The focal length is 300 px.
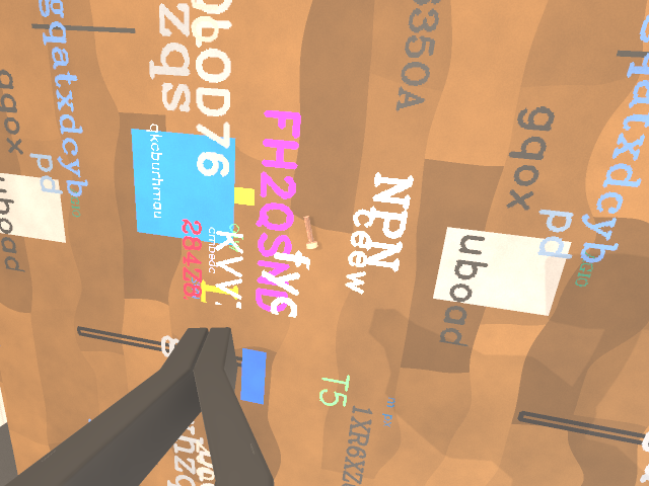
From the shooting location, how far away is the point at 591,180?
176 mm

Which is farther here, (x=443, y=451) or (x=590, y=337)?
(x=443, y=451)

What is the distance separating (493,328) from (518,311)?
0.020 metres

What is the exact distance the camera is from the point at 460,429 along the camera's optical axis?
227 millimetres

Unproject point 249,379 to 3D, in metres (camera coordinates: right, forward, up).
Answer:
(-0.061, 0.247, -0.111)

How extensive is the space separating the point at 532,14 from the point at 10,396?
1.699ft

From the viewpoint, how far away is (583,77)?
6.48 inches

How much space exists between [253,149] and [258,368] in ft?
0.552

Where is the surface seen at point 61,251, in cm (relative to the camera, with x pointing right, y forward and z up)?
(-21.4, 24.6, -0.7)

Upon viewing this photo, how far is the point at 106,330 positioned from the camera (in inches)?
10.16

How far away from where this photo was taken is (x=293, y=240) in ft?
0.698

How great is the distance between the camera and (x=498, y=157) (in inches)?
7.10

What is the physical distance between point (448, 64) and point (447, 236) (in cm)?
10.1

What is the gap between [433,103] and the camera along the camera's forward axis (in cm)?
17.9

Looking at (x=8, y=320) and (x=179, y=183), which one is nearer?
(x=179, y=183)

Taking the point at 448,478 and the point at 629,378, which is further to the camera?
the point at 448,478

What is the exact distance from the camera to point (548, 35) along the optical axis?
0.163 meters
